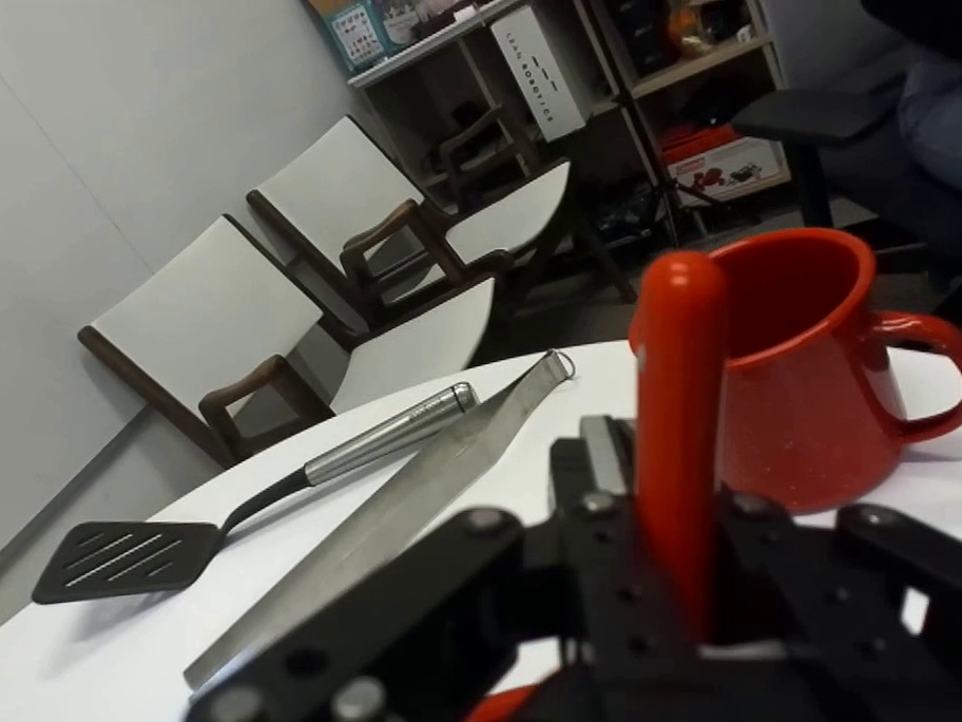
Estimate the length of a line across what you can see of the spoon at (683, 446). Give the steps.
Actual size: about 1.2 cm
Edges: (635, 446), (716, 446)
Size in the image = 716 - 635 = 81 px
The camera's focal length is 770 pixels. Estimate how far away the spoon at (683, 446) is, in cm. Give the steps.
Distance = focal length * actual size / size in the image = 770 * 1.2 / 81 = 11.4 cm
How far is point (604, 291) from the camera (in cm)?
243.4
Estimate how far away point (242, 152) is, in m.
2.014
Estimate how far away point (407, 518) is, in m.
0.431
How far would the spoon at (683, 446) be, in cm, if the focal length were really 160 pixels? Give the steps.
Distance = focal length * actual size / size in the image = 160 * 1.2 / 81 = 2.4 cm
